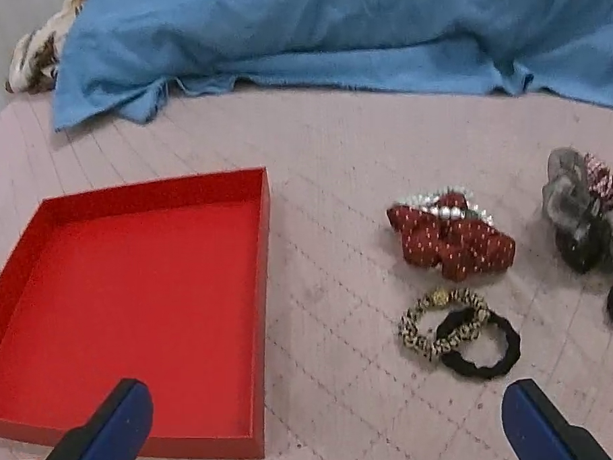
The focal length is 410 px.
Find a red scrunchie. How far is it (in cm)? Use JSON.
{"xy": [465, 246], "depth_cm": 28.2}
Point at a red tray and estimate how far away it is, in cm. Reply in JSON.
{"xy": [143, 282], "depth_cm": 30.3}
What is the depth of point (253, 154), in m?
0.427
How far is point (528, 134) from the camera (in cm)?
43.3
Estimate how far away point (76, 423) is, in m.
0.220
